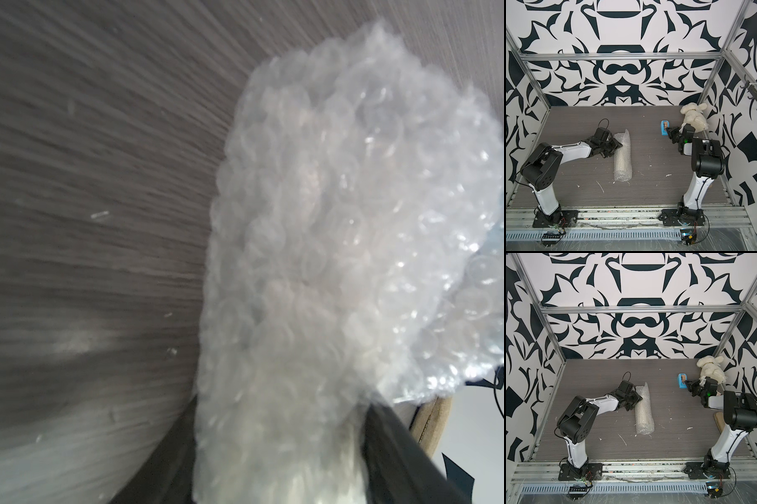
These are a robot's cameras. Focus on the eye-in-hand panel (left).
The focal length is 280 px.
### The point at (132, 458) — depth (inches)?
About 4.3 inches.

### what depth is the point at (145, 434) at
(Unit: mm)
Its depth is about 109 millimetres.

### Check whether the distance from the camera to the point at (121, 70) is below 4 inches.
yes

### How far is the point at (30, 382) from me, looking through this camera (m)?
Maybe 0.080 metres.

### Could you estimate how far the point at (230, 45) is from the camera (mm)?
About 78 millimetres.

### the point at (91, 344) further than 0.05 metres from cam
yes

